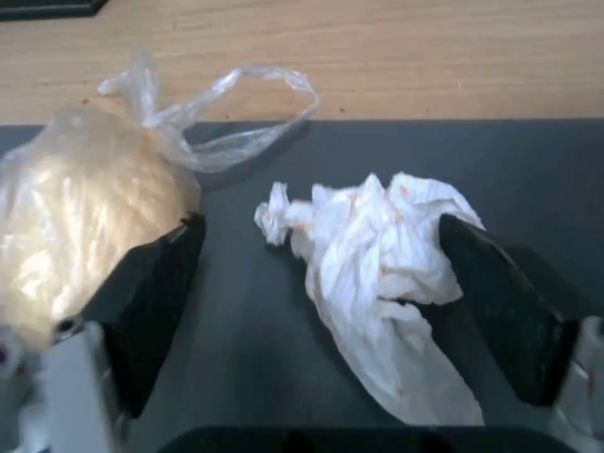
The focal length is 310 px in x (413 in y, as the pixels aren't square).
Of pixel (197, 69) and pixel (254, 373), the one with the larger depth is pixel (197, 69).
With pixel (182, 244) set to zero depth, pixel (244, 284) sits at 2.5 cm.
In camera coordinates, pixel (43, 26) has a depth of 30.0 cm.
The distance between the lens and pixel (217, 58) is 23.4 cm.
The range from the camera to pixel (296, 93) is 20.2 cm.
